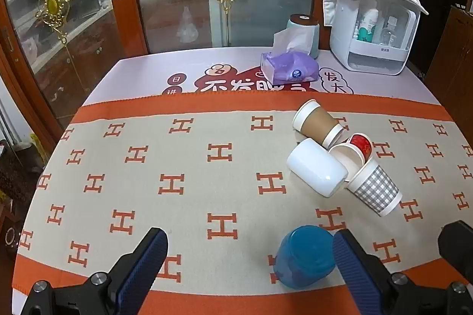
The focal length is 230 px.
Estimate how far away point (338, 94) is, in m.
0.586
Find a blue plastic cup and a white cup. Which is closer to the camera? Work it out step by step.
Blue plastic cup: pixel (304, 257), depth ≈ 23.3 cm
White cup: pixel (308, 159), depth ≈ 37.8 cm
Compare the depths: 23.3 < 37.8
Answer: blue plastic cup
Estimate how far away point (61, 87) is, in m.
0.968
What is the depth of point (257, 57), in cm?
70.4
